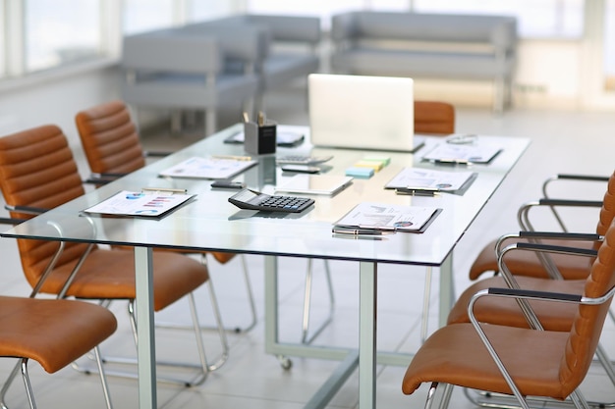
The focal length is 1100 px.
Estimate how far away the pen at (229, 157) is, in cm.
430.5
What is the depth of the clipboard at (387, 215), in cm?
332.4
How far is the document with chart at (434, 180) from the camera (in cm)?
388.1
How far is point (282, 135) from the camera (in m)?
4.715
